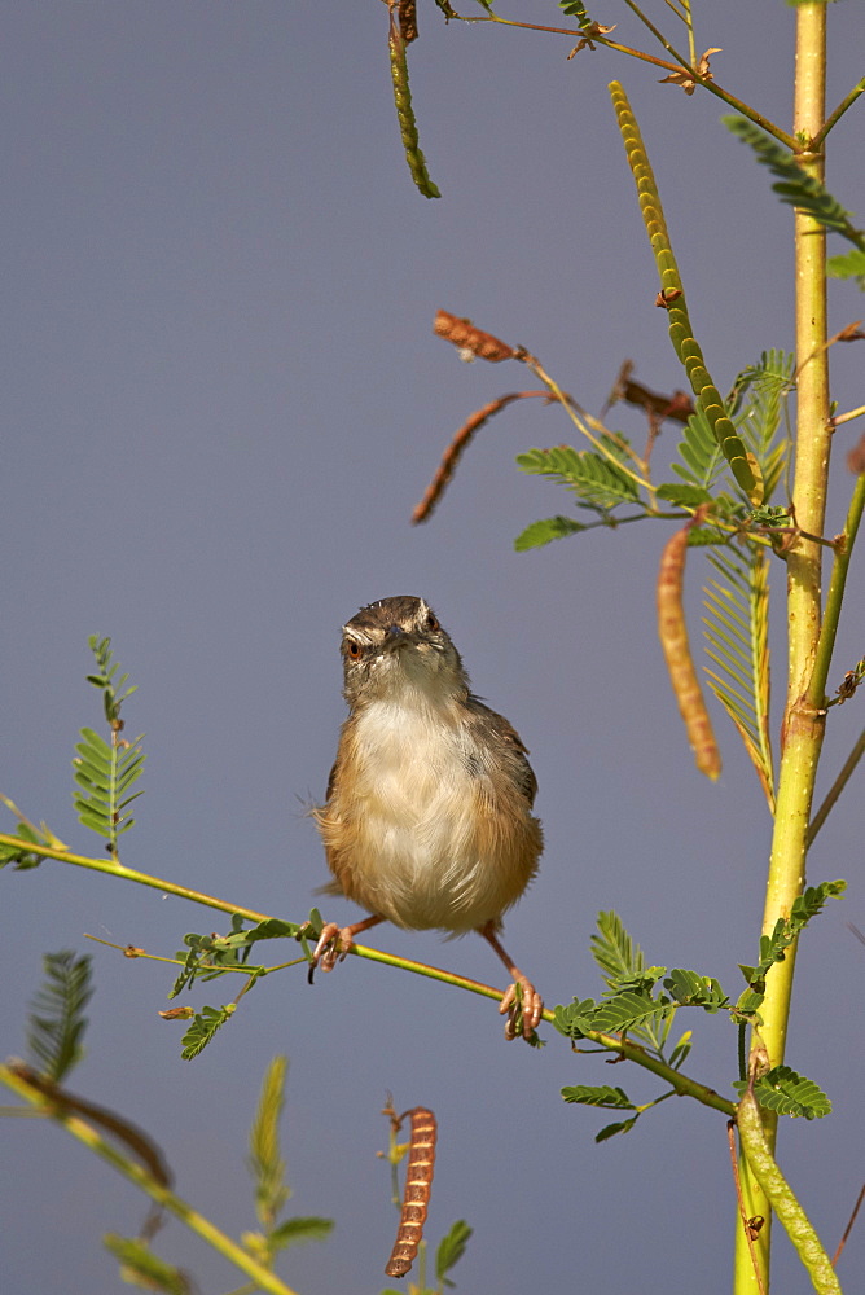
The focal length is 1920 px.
<question>What size is the curled seed pod near (681, 653) along its longest edge? No need to be exact.</question>
<answer>I'd put the curled seed pod near (681, 653) at 4 cm.</answer>
<question>Identify the one closer to the camera: the thin branch near (663, 65) or the curled seed pod near (681, 653).</question>
<answer>It looks like the curled seed pod is nearer.</answer>
